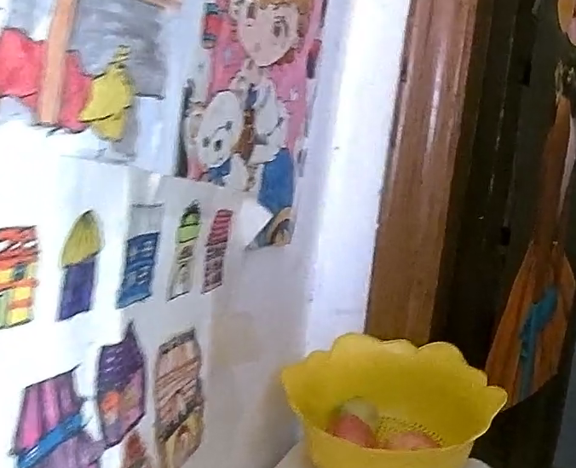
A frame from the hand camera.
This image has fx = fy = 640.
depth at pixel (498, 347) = 1.04 meters
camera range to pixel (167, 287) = 0.42 meters
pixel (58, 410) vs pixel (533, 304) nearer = pixel (58, 410)
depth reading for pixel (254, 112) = 0.52 meters
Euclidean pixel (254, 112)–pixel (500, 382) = 0.80 meters
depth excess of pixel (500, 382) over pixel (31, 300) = 0.81 meters
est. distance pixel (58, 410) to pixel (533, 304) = 1.07 meters
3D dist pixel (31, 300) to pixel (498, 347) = 0.92 meters
